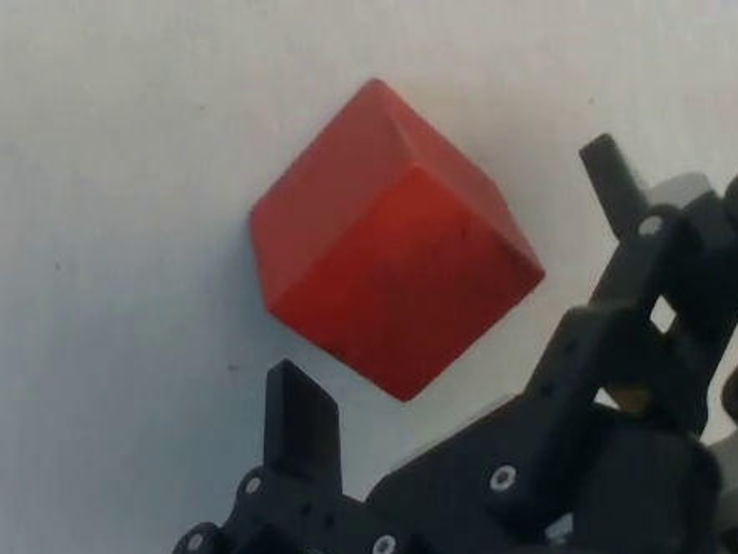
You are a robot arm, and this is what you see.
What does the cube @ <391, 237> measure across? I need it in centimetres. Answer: 6.6
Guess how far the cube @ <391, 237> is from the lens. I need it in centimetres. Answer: 22.8
